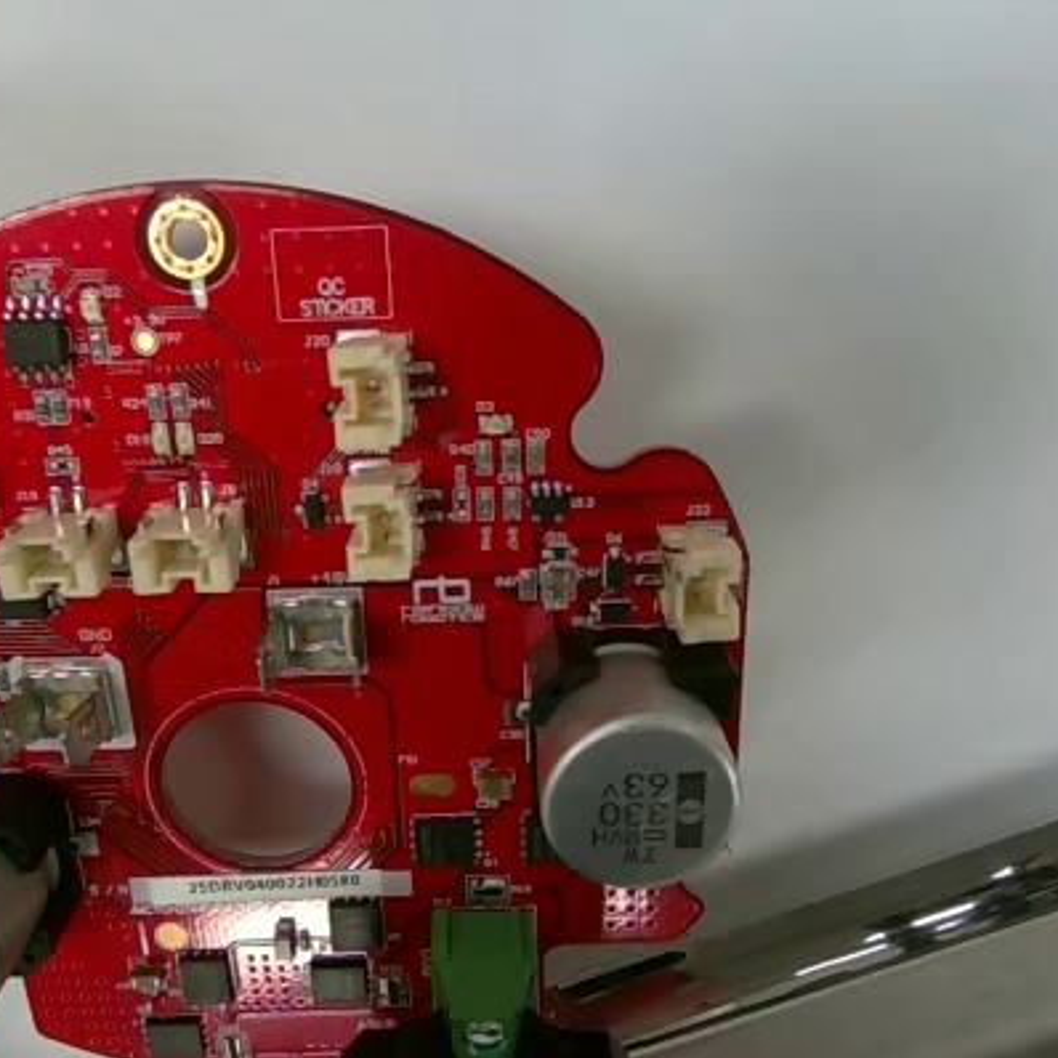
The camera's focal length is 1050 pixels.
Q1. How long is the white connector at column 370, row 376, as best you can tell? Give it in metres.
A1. about 0.011 m

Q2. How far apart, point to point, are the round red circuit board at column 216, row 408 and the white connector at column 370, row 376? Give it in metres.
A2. about 0.015 m

